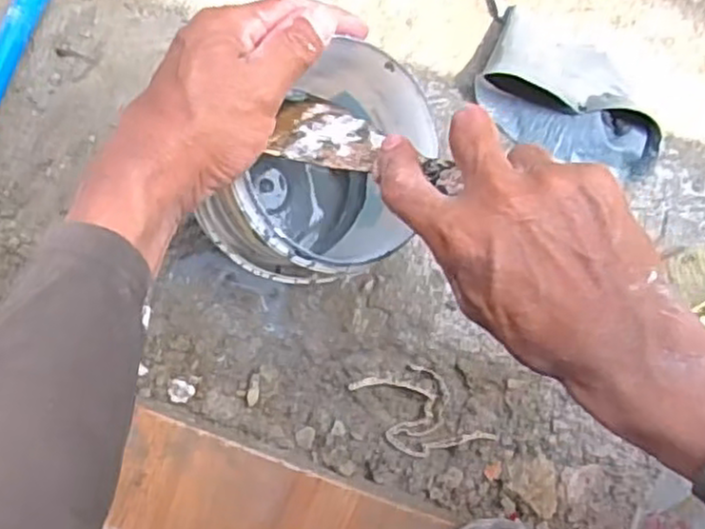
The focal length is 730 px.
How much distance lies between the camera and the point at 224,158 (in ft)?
1.123

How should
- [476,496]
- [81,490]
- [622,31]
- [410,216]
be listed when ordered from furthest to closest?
[622,31] > [476,496] > [410,216] > [81,490]

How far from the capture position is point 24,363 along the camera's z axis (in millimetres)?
270

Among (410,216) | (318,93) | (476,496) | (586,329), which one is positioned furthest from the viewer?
(476,496)

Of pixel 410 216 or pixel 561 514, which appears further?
pixel 561 514

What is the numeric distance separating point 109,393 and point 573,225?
0.667 ft

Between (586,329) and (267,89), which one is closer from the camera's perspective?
(586,329)

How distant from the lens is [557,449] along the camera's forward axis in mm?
549

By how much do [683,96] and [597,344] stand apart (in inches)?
14.79

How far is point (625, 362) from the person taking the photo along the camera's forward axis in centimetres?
29.8

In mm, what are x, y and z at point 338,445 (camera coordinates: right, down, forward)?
(-10, 128, 510)

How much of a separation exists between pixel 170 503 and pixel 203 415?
62 millimetres

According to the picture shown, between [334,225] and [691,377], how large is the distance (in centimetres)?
26.5

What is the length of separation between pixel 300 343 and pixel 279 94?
21.3cm

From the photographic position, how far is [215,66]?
13.23 inches

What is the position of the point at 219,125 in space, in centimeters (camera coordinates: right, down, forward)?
(-6.1, -6.3, 33.6)

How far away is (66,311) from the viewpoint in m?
0.282

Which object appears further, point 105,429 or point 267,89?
point 267,89

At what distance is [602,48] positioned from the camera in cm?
57.9

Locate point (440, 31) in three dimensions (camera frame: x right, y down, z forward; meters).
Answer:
(0.069, -0.181, 0.573)

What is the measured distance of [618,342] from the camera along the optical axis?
0.985ft

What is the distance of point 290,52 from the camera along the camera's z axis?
35.8cm

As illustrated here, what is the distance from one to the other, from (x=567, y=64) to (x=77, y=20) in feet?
1.175
